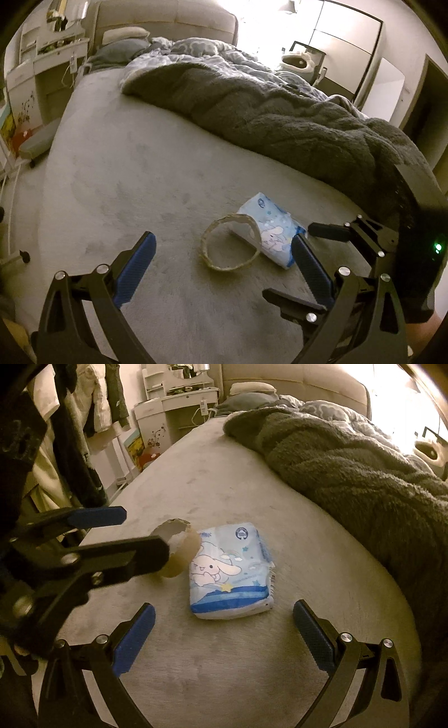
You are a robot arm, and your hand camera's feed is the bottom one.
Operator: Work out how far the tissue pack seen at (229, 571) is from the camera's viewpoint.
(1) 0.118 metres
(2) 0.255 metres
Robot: 1
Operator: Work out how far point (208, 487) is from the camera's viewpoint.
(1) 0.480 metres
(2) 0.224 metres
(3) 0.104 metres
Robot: 2
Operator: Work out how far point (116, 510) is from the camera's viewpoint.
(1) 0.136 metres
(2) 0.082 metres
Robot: 1
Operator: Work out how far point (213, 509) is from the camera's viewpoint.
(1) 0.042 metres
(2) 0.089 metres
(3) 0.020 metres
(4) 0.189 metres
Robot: 4
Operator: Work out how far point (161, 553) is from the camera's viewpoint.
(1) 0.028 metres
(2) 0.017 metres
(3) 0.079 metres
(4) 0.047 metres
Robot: 3
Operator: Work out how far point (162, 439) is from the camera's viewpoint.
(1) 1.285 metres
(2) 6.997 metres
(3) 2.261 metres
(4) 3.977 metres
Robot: 1
